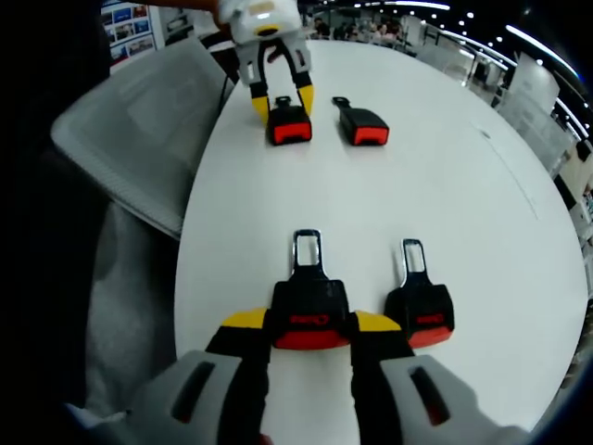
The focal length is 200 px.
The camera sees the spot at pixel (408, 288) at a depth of 5 inches.
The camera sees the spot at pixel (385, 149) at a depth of 9 inches.
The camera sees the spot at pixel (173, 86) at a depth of 8 inches.
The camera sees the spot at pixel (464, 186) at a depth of 8 inches.
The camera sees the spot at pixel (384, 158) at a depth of 9 inches.
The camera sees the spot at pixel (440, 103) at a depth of 14 inches.
